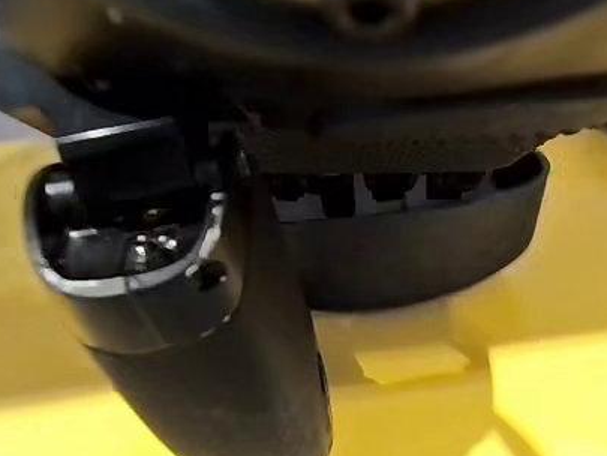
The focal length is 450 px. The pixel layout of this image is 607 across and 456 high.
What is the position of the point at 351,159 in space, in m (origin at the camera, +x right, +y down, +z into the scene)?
(0.008, -0.010, 0.071)

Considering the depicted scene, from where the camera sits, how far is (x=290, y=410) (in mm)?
67

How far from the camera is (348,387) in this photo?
0.127m

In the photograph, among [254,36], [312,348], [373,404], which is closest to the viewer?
[254,36]

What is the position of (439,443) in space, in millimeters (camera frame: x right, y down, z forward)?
(35, 55, 108)

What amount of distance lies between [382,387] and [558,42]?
10.2 cm

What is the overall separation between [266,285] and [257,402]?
0.057ft

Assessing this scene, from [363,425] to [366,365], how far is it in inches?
0.84

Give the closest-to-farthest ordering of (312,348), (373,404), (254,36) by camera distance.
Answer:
(254,36) → (312,348) → (373,404)

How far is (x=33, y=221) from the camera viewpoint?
0.059 metres

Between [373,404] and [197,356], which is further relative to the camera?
[373,404]

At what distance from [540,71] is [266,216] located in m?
0.038

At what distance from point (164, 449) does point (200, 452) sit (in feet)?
0.204

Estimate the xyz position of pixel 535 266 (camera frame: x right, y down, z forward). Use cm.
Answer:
(9.1, 1.5, 16.9)

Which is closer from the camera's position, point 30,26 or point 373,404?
point 30,26

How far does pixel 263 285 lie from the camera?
0.061 m

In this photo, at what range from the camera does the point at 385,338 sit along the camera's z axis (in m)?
0.143

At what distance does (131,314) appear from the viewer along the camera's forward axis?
0.053 meters

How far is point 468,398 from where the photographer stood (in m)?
0.119

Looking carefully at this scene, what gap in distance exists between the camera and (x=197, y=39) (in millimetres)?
50

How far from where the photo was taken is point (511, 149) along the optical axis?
0.232 ft

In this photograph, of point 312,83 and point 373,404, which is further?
point 373,404
